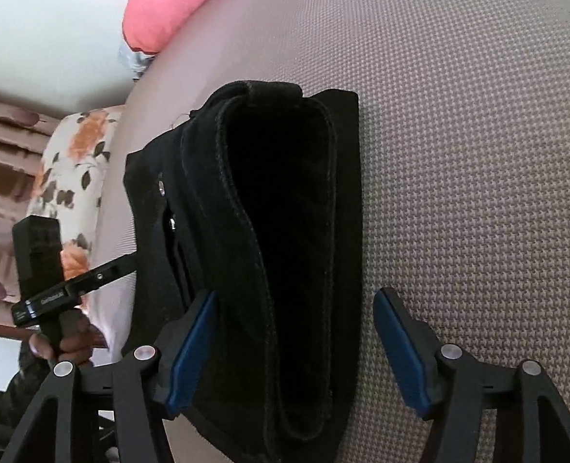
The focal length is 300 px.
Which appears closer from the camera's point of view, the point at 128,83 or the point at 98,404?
the point at 98,404

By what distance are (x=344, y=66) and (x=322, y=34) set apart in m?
0.05

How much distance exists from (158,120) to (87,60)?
0.56 meters

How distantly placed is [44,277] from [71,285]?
0.05 m

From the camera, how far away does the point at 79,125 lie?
0.72m

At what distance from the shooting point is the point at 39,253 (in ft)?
0.78

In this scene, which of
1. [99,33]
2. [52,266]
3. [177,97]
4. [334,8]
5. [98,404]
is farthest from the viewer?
[99,33]

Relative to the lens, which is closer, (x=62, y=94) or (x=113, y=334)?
(x=113, y=334)

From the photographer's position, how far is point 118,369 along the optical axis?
6.8 centimetres

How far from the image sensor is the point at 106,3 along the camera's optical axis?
17.82 inches

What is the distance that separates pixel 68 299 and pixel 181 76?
361mm

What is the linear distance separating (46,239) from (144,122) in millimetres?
316

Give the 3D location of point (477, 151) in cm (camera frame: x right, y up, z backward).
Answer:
(8.9, 3.6, -11.4)

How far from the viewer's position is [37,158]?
31.59 inches

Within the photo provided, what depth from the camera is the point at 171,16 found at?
433 millimetres

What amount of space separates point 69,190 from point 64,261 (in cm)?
19.7

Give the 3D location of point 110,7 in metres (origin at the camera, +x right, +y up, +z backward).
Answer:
(-0.423, 0.522, -0.465)

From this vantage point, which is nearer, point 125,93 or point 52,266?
point 52,266

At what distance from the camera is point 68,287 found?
224 millimetres

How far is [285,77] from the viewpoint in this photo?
21.9 centimetres

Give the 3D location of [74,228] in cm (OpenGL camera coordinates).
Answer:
(-56.3, -0.2, -65.7)

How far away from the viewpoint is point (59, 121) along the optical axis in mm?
885

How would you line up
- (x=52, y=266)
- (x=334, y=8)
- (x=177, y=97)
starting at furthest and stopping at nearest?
(x=177, y=97)
(x=52, y=266)
(x=334, y=8)
